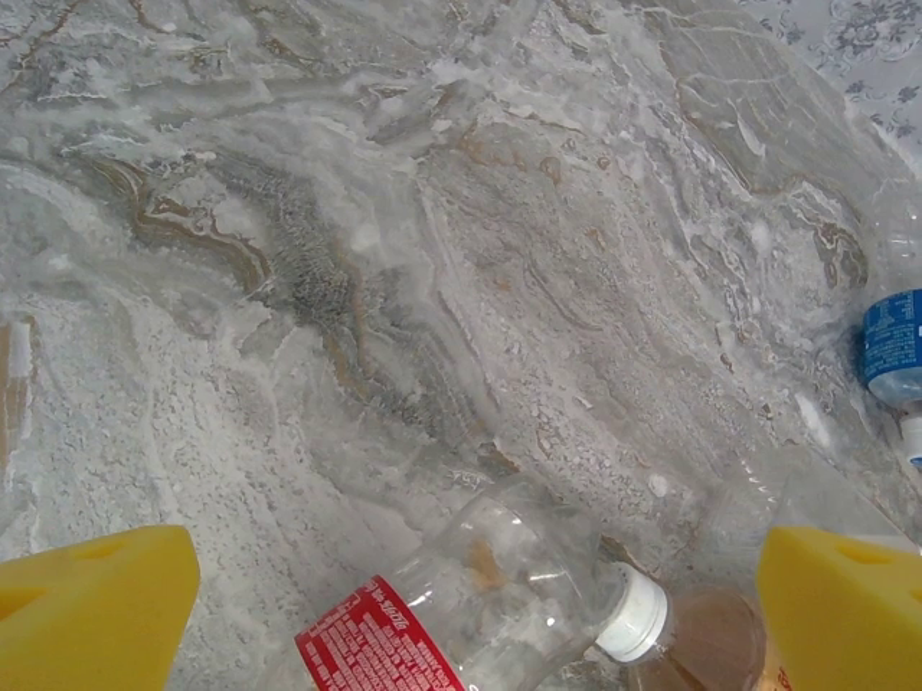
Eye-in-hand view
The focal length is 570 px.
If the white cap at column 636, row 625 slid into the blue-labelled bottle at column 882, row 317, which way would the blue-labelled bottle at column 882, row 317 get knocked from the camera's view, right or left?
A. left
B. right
B
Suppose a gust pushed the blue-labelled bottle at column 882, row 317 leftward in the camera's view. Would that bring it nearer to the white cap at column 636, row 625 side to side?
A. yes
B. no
A
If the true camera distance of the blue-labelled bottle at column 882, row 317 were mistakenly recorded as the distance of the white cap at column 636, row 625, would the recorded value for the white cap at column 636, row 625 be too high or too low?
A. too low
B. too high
B
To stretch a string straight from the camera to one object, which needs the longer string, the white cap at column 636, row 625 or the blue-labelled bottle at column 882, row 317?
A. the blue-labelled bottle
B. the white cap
A
